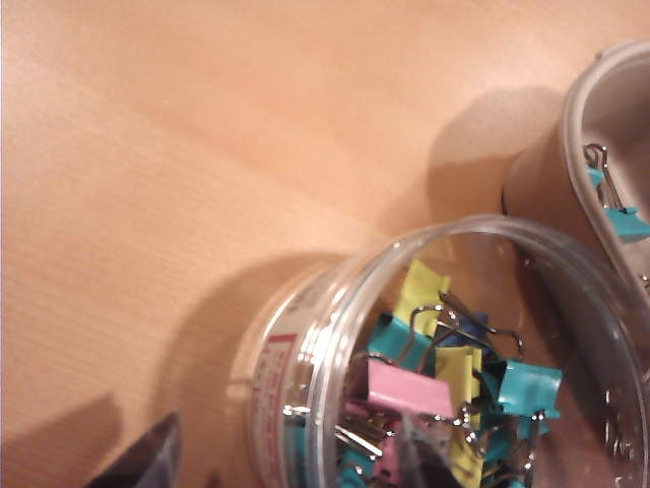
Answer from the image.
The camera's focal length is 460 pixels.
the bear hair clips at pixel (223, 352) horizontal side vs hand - no bear hair clips in view
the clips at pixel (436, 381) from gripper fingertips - 1.9 in
